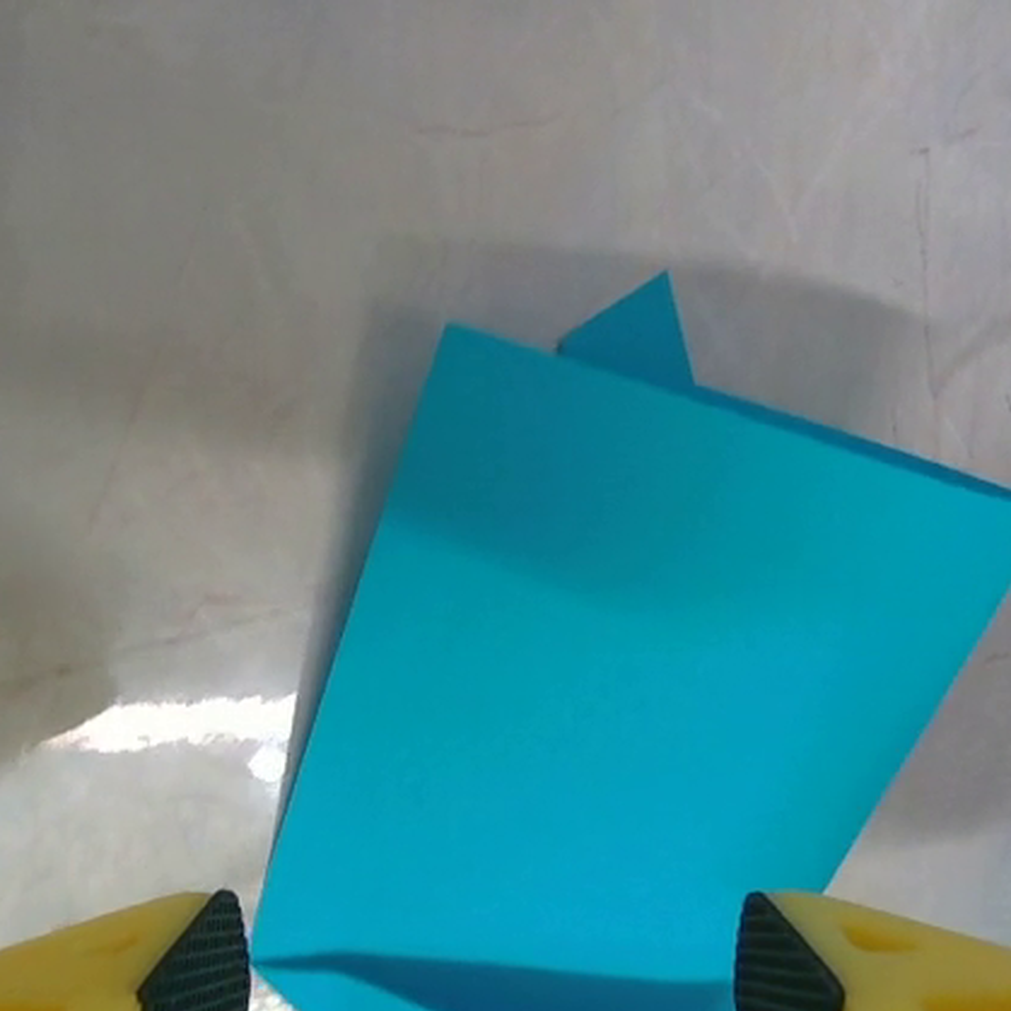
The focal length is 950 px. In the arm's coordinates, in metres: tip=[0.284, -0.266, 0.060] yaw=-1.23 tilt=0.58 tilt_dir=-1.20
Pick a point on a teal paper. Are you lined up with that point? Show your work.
Teal paper: pixel (664, 626)
Where the gripper would land: (313, 743)
Offset right in the image: about 0.045 m
Offset up in the image: about 0.011 m
Image right, in the arm's axes = (cos(yaw), sin(yaw)) = (cos(-1.23), sin(-1.23)) = (0.334, -0.942)
Image up, in the arm's axes = (-sin(yaw), cos(yaw)) = (0.942, 0.334)
Move = offset right * image right + offset up * image up = 0.045 * (0.334, -0.942) + 0.011 * (0.942, 0.334) = (0.025, -0.039) m
Goal = tip + move = (0.284, -0.266) + (0.025, -0.039) = (0.309, -0.305) m
Length of the move = sqrt(0.025^2 + (-0.039)^2) = 0.046 m
Lined up (within 0.02 m)? 0.046 >= 0.02, so no
